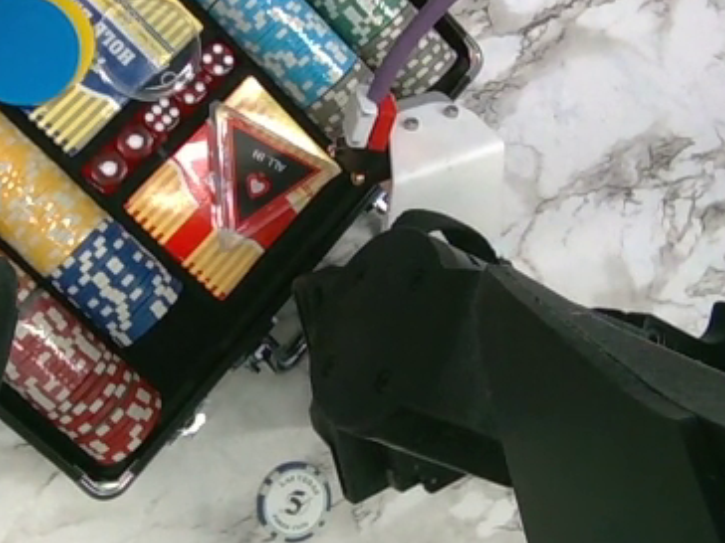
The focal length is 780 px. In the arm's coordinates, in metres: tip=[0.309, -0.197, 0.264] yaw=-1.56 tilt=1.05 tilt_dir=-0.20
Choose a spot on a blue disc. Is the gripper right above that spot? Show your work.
Blue disc: at (22, 42)
Going straight down, the gripper lands at: (104, 289)
Gap right in the picture ~ -0.038 m
Gap up in the picture ~ 0.107 m
Picture right, in the arm's axes = (cos(yaw), sin(yaw)) = (cos(-1.56), sin(-1.56)) = (0.011, -1.000)
Picture up, in the arm's axes = (-sin(yaw), cos(yaw)) = (1.000, 0.011)
Move = gap right * picture right + gap up * picture up = -0.038 * (0.011, -1.000) + 0.107 * (1.000, 0.011) = (0.107, 0.039) m
Target = tip + move = (0.309, -0.197) + (0.107, 0.039) = (0.416, -0.158) m
Distance to move = sqrt(0.107**2 + 0.039**2) = 0.114 m
Lined up (within 0.02 m)? 0.114 >= 0.02, so no
